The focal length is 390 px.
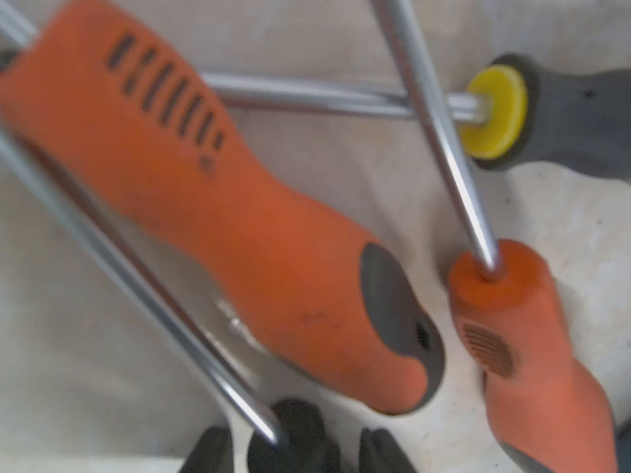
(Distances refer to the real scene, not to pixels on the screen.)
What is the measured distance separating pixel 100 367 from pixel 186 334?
18 millimetres

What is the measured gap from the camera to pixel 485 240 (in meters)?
0.076

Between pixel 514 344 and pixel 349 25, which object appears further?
pixel 514 344

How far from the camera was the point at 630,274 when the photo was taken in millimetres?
127

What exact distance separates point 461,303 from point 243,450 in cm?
6.3

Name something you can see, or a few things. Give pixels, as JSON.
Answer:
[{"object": "large orange handle", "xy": [214, 212]}]

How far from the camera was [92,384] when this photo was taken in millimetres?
73

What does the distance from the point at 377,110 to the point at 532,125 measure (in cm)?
2.4

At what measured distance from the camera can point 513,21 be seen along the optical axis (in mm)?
70

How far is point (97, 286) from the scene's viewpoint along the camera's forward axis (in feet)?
0.211

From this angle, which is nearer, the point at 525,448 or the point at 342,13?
the point at 342,13

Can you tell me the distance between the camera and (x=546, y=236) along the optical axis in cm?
10.3

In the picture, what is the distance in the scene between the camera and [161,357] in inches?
3.02

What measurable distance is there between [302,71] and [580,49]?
5.7 centimetres

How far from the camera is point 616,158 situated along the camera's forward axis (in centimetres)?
6.9

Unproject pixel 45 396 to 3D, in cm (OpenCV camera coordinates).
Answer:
(-5.1, 2.8, 7.1)

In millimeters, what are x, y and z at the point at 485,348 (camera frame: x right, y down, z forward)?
(35, 22, 88)

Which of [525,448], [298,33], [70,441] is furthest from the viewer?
[525,448]
